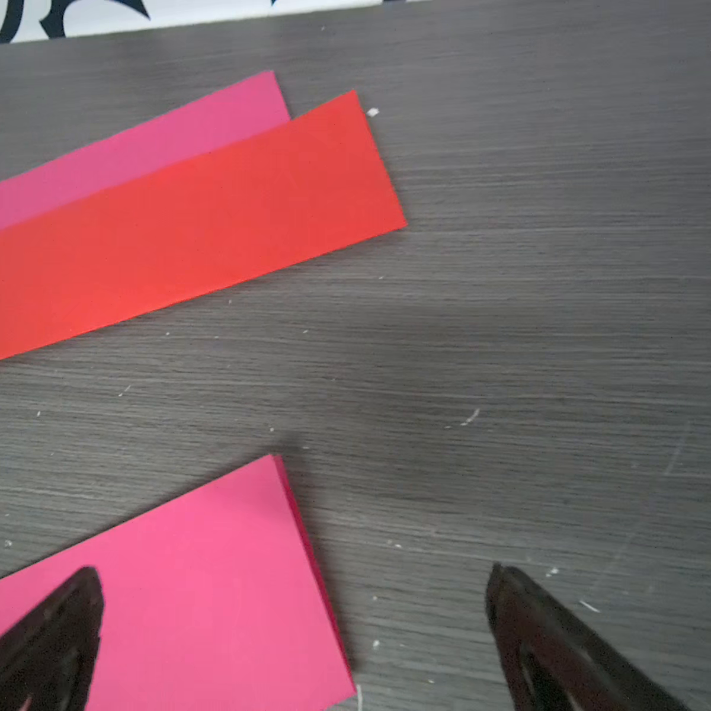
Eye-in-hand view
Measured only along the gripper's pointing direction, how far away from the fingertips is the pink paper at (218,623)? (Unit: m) 0.059 meters.
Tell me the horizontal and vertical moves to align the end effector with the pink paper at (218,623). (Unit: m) 0.045 meters to the left, 0.109 meters down.
